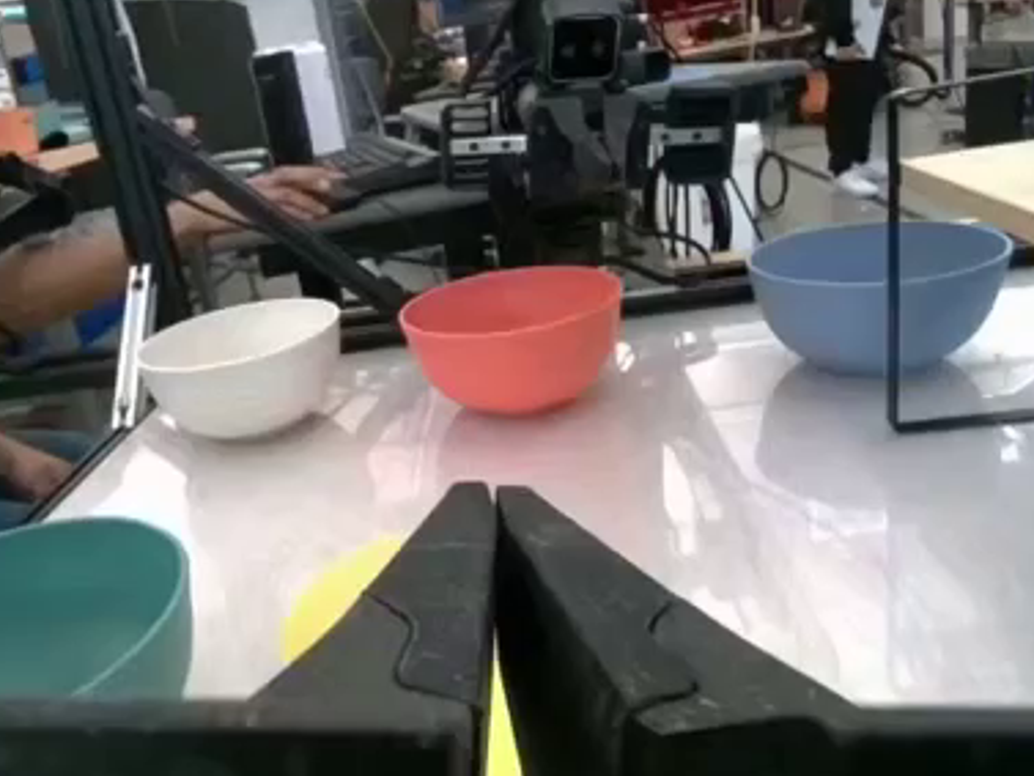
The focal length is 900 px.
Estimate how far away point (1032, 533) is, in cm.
39.6
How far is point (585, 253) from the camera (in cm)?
78.1
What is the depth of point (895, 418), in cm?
50.4
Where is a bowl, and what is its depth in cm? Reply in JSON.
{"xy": [470, 341], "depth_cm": 55.0}
